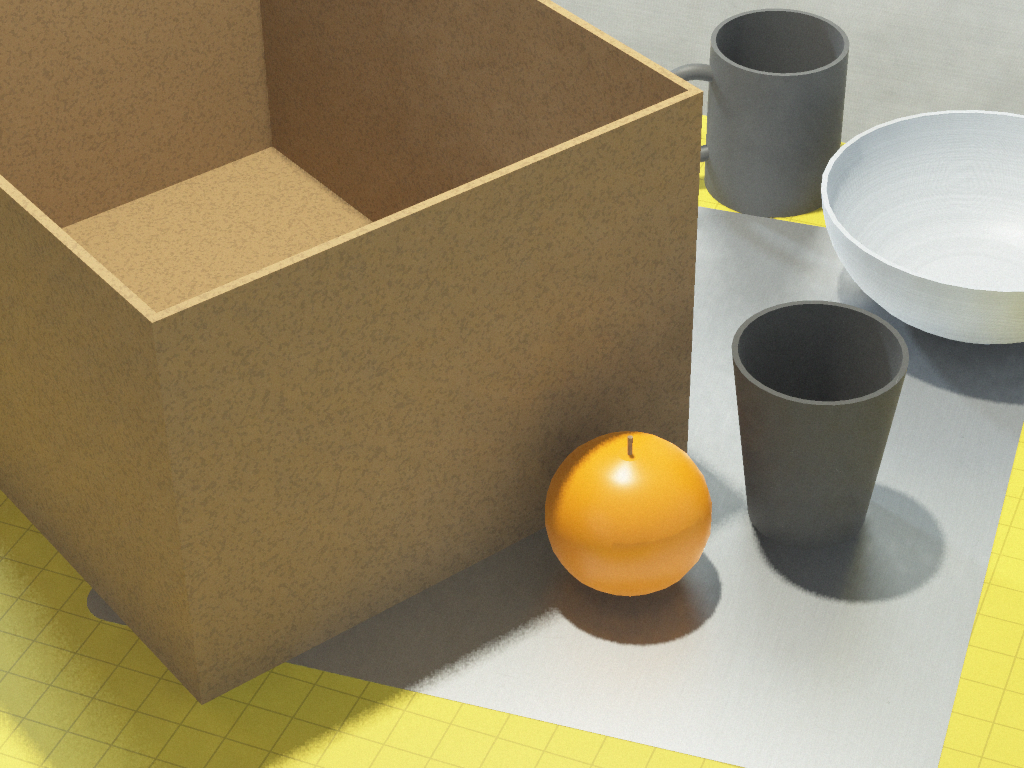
The real-world width of the cup seen at (811,441) is close to 7 cm.
The physical length of the cup seen at (811,441) comes to roughly 12 cm.
